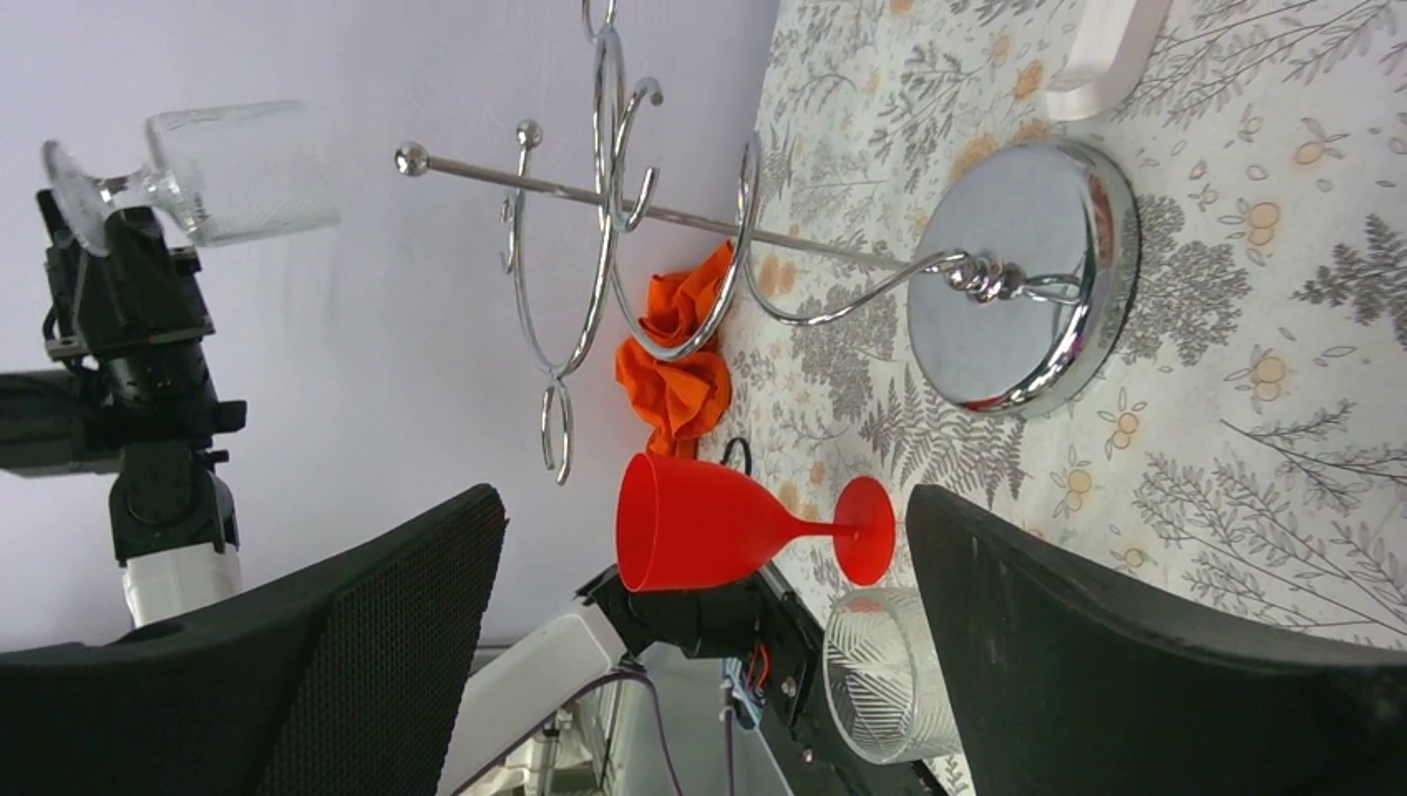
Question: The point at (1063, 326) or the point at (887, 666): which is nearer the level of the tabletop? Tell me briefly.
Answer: The point at (1063, 326) is lower.

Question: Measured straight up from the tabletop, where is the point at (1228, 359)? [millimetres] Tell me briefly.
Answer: It's 0 mm up.

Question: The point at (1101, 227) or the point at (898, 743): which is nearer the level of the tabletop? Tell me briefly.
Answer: It's the point at (1101, 227).

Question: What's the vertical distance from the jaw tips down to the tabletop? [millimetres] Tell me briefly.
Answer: I'd estimate 232 mm.

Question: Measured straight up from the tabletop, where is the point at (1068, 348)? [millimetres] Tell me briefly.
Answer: It's 19 mm up.

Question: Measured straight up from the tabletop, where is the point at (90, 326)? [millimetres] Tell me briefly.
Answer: Its height is 472 mm.

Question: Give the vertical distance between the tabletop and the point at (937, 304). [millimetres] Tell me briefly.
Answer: It's 24 mm up.

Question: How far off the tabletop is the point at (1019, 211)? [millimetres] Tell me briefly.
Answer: Its height is 24 mm.

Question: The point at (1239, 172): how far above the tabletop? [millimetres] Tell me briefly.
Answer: Its height is 0 mm.

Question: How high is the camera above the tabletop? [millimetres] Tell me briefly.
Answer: The camera is at 287 mm.

